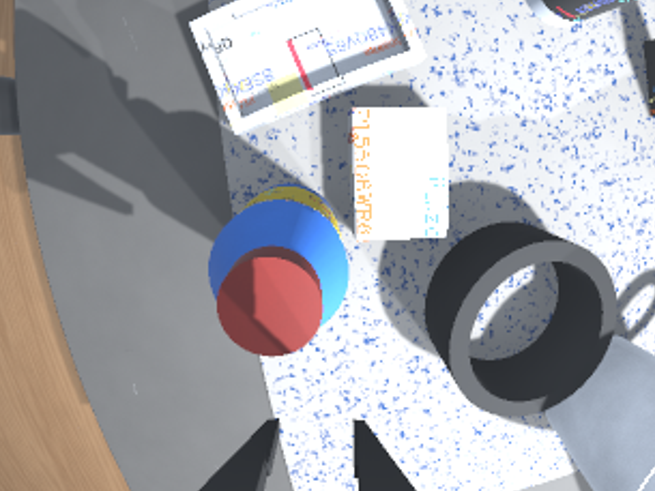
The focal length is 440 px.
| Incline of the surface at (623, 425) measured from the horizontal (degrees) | 88 |
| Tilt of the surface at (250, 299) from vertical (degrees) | 90 |
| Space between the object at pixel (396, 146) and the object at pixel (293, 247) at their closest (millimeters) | 7 |
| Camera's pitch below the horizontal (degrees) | 77 |
